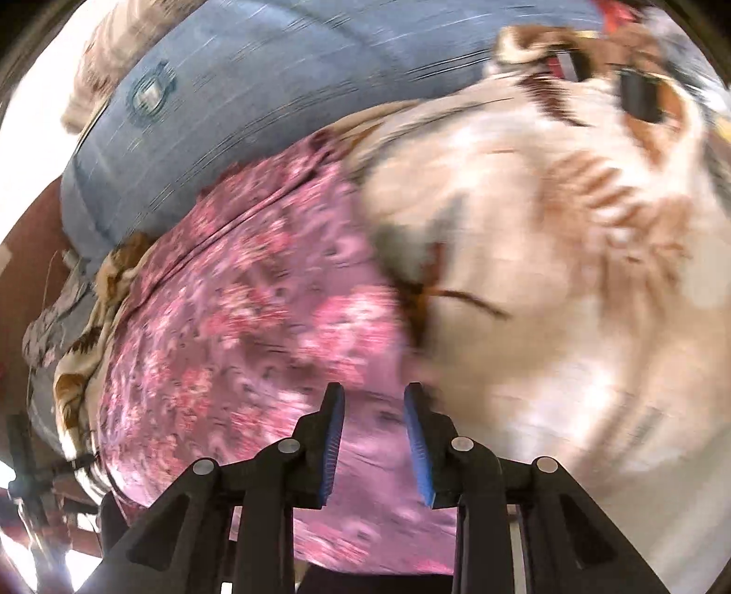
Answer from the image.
(1) Say how much deeper the spot at (230,234) sits than the spot at (415,290). No need to be exact.
Solution: 0.11m
(2) which one closer to camera, the spot at (301,449) or the spot at (350,220)?
Solution: the spot at (301,449)
(3) Please identify which of the spot at (126,261) and the spot at (483,198) is nearest the camera.
Solution: the spot at (483,198)
(4) Camera-to-spot at (422,410) range? No need to be exact.
Solution: 0.09m
(5) Kindly provide the distance between the spot at (230,234) and the spot at (483,198). No need to be exact.
Solution: 0.25m
(6) Distance, the spot at (350,220) to the spot at (415,290)? No need to be exact.
Solution: 0.07m
